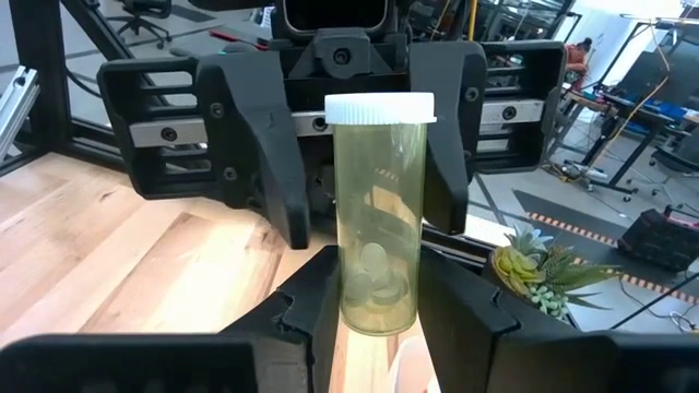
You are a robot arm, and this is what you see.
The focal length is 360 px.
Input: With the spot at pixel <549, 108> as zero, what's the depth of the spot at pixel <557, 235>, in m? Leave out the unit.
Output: 2.50
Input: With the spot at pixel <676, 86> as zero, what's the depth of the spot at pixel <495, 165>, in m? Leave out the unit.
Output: -3.17
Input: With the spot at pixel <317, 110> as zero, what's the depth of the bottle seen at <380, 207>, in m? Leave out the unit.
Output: -0.06
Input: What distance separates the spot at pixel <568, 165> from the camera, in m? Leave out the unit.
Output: 4.02
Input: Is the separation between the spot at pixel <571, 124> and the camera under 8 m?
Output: yes
